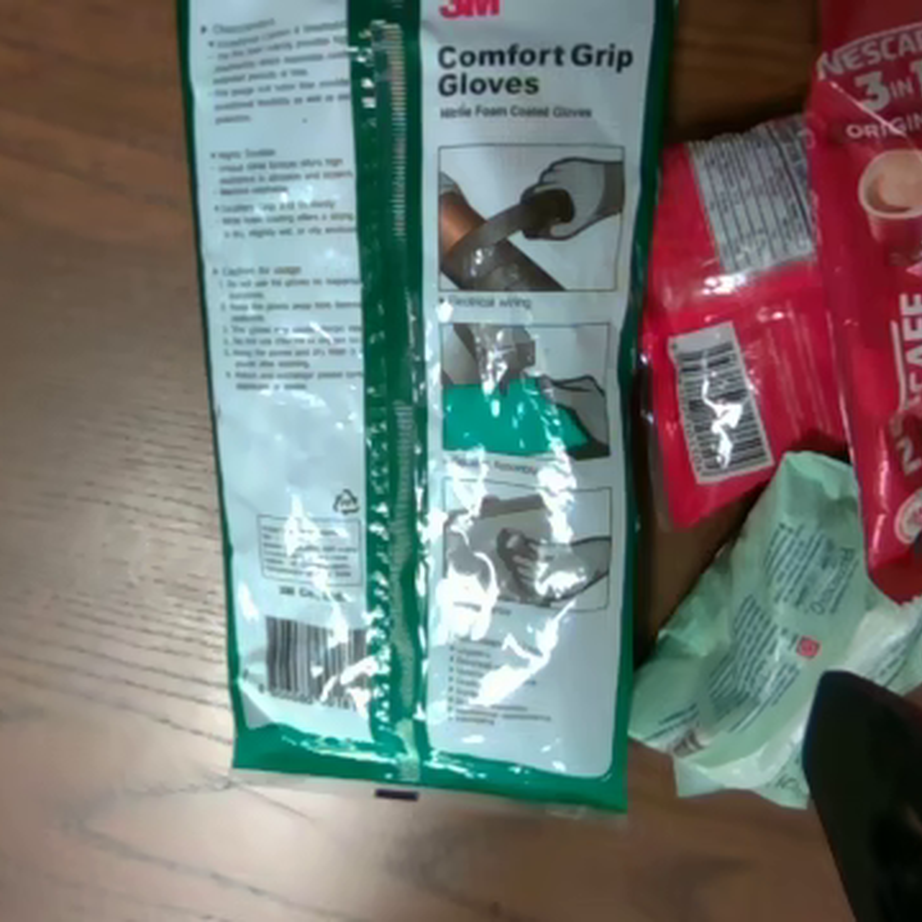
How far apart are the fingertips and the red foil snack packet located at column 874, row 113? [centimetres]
Something like 20.3 cm.
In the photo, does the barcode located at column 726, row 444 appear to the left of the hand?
No
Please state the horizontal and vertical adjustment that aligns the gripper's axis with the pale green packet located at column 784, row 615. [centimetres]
In the end effector's frame, pointing the fingers straight at the pale green packet located at column 784, row 615 calls for a shift of 11.7 cm to the right and 6.5 cm down.
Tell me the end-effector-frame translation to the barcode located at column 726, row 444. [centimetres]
The hand-frame displacement from the fingertips to the barcode located at column 726, row 444 is 10.1 cm to the right, 2.3 cm down and 14.3 cm forward.
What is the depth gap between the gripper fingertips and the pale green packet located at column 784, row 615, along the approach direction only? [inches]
4.8 in along the approach axis.
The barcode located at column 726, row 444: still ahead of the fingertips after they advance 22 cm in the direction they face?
No
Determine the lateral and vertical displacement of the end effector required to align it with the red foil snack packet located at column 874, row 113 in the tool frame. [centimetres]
Go 12.4 cm to the right and 6.4 cm up.
